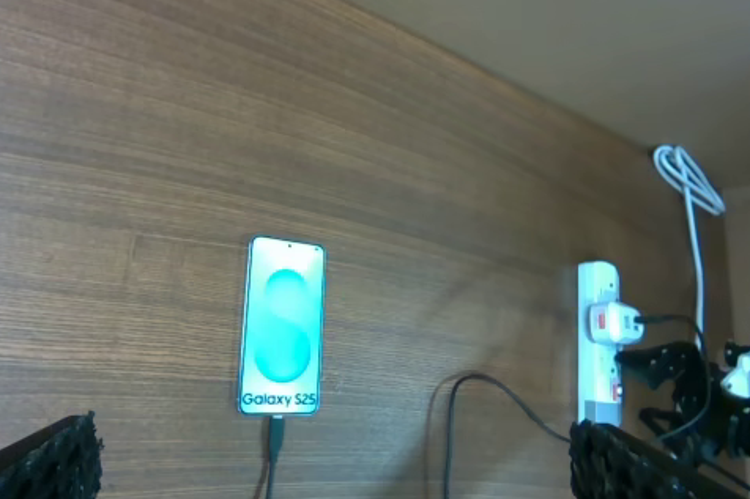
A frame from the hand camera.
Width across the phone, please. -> Roughly 0.069 meters
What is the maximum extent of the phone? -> Roughly 0.144 meters
